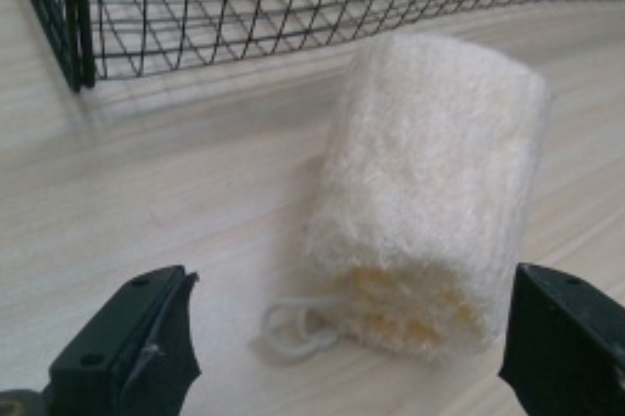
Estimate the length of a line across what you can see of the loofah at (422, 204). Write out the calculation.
Physical size ≈ 9.1 cm
Endpoints: (375, 347), (476, 45)
Size in the image = √((476 − 375)² + (347 − 45)²) = 318 px
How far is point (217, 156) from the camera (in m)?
0.19
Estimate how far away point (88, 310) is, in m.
0.15
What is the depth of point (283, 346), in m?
0.16
